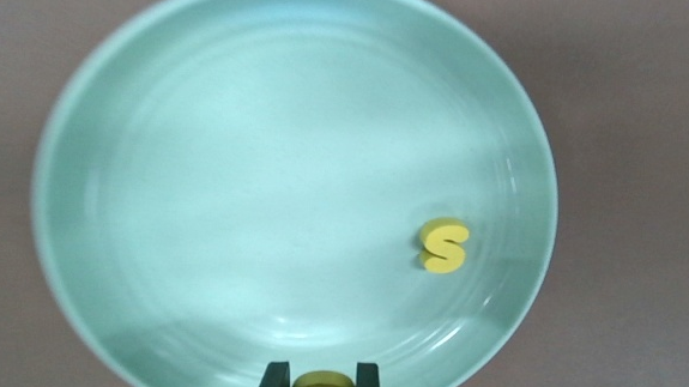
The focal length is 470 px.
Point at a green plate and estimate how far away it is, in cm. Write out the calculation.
Pixel: (150, 173)
Edge pixels: (33, 203), (556, 182)
Size in the image = sqrt((556 - 33)^2 + (203 - 182)^2) = 523 px
Real size ≈ 19.1 cm
Distance = focal length * real size / size in the image = 470 * 19.1 / 523 = 17.2 cm
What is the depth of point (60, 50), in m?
0.166
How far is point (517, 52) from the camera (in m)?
0.181
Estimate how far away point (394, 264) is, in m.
0.212
